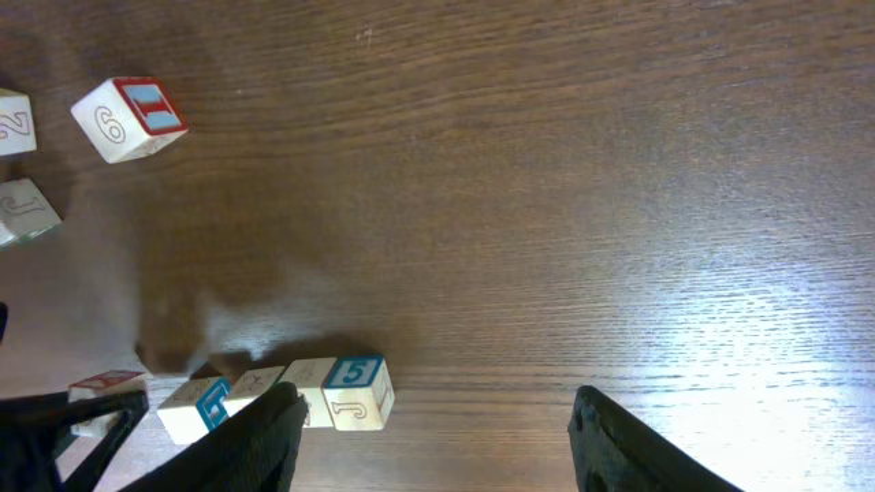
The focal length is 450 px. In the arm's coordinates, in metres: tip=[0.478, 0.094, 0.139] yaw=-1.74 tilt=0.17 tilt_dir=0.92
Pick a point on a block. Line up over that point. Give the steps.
Block: pixel (129, 118)
Where the gripper would land: (478, 217)
Offset right in the picture ≈ -0.164 m
Offset up in the picture ≈ 0.051 m
Picture right, in the arm's axes = (cos(yaw), sin(yaw)) = (cos(-1.74), sin(-1.74)) = (-0.168, -0.986)
Picture up, in the arm's axes = (-sin(yaw), cos(yaw)) = (0.986, -0.168)
Move = offset right × picture right + offset up × picture up = -0.164 × (-0.168, -0.986) + 0.051 × (0.986, -0.168) = (0.078, 0.153) m
New position = tip + move = (0.478, 0.094) + (0.078, 0.153) = (0.556, 0.247) m
Distance to move = √(0.078² + 0.153²) = 0.172 m
Lined up before the move (within 0.02 m)? 0.172 ≥ 0.02, so no
